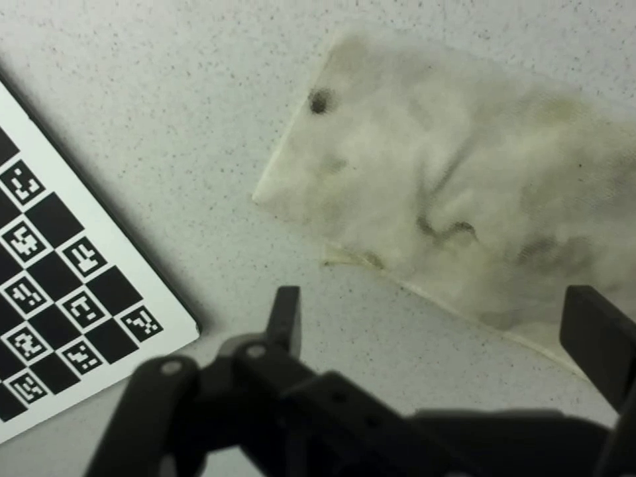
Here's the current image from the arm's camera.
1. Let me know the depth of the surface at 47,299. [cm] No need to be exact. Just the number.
35
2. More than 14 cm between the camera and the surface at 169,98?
yep
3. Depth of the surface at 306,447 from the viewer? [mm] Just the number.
98
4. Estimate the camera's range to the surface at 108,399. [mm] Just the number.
394
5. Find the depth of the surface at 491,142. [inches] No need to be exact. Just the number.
12
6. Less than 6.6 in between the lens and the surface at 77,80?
nope
